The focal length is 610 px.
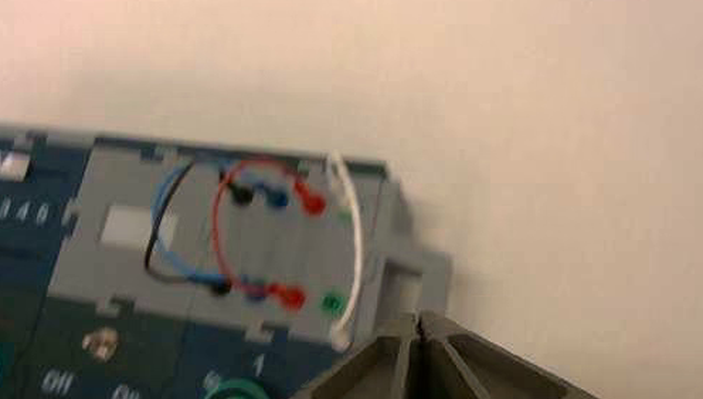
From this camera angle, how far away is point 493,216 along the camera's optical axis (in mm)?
417

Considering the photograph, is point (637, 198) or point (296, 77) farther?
point (296, 77)

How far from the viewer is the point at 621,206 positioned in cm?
39.9

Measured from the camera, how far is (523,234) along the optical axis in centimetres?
40.9

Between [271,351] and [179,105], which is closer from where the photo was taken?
[271,351]

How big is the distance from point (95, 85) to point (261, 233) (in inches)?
10.52

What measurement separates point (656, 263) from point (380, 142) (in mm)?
210

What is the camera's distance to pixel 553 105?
434 millimetres

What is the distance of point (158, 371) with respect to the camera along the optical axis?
13.59 inches

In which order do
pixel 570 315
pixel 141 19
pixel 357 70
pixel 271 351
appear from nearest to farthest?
pixel 271 351, pixel 570 315, pixel 357 70, pixel 141 19

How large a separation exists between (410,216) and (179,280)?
16.3 cm

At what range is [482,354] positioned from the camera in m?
0.107

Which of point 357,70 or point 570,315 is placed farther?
point 357,70

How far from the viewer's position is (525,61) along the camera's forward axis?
451 mm

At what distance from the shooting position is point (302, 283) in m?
0.344

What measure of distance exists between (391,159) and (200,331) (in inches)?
7.37

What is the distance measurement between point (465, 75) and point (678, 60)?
5.96 inches

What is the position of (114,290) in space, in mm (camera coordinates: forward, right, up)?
(369, -142, -55)

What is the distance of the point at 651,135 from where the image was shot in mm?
410

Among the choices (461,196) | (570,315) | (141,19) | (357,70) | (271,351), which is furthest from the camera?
(141,19)

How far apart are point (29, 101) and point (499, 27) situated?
0.406 m

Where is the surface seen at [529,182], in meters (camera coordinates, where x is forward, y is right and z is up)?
(0.419, 0.126, 0.012)

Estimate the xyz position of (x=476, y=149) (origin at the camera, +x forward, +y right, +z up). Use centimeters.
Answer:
(43.7, 9.2, 3.6)
